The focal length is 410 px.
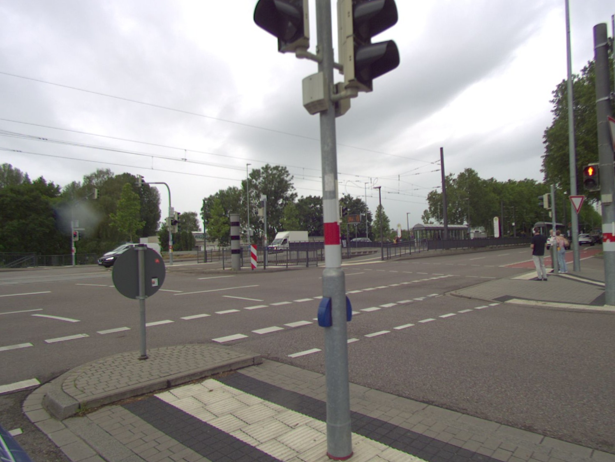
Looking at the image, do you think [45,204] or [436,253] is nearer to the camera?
[436,253]

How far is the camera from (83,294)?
12156mm

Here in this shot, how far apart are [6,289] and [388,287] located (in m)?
12.4

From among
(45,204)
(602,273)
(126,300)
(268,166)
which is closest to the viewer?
(126,300)

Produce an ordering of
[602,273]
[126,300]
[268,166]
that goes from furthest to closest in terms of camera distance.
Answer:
[268,166] → [602,273] → [126,300]

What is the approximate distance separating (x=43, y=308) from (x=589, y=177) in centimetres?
1279

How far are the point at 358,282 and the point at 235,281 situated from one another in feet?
15.2

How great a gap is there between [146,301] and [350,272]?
32.7 ft

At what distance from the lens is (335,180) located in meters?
42.5

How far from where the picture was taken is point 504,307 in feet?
29.2

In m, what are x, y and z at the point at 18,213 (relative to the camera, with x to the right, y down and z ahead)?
(-40.84, -2.49, 59.67)

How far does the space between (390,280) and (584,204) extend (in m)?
9.25

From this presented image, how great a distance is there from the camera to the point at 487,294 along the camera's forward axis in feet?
34.7

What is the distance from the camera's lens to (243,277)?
16735 mm

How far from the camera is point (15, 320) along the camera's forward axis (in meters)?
8.18

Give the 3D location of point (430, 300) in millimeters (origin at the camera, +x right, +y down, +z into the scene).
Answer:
(2973, 1638, 9821)

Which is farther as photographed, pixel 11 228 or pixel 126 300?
pixel 11 228

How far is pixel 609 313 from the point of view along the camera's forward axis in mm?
8083

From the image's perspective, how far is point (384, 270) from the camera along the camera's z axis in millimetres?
19267

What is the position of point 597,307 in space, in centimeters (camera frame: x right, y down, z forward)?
(634, 162, 872)

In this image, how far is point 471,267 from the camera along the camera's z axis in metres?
21.0

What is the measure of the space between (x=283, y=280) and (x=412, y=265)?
984 cm

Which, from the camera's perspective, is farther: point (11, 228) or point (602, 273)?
point (11, 228)
